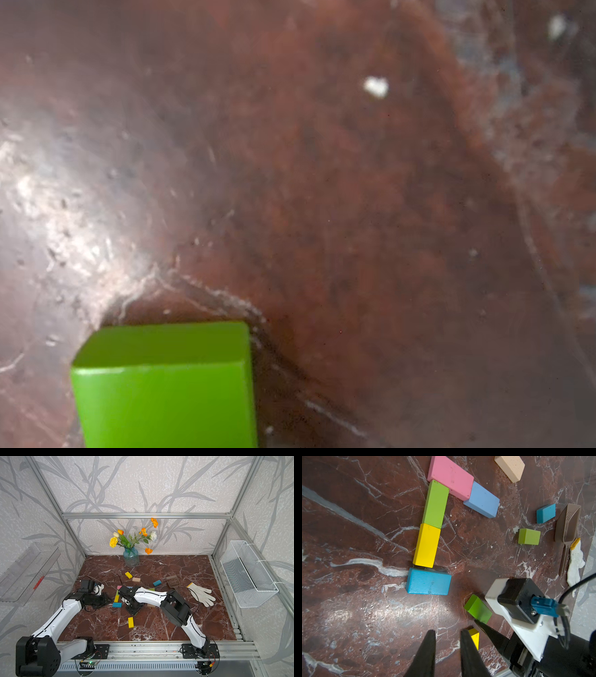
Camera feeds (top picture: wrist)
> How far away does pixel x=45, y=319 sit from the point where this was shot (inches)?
3.2 in
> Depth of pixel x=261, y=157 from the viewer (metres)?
0.077 m
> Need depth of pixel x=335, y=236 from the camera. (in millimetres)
81 mm
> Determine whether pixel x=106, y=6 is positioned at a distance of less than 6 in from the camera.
yes
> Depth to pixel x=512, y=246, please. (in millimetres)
84 mm
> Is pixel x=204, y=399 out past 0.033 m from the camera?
yes
